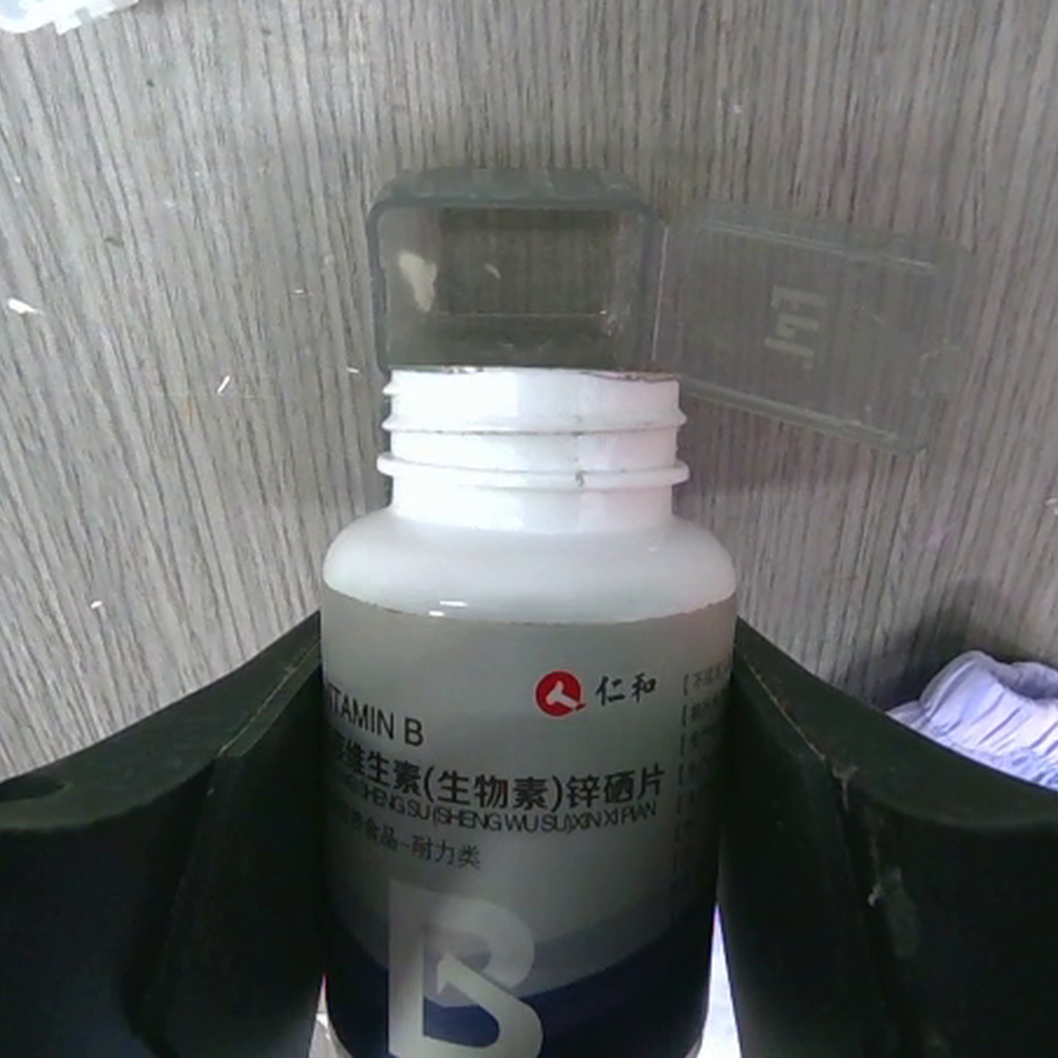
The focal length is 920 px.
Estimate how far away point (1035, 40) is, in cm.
13.2
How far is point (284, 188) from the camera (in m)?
0.137
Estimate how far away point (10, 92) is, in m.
0.128
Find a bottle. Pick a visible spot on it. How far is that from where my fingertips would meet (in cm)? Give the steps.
Where the fingertips would meet: pixel (526, 617), depth: about 14.9 cm
Bottle: pixel (530, 623), depth: about 9.0 cm
Forward = object depth - fingertip depth = 9.0 - 14.9 = -5.9 cm
Right of the fingertips: about 0.1 cm
Down from the fingertips: about -0.6 cm
Distance = sqrt(forward^2 + right^2 + down^2) = sqrt((-5.9)^2 + 0.1^2 + (-0.6)^2) = 5.9 cm
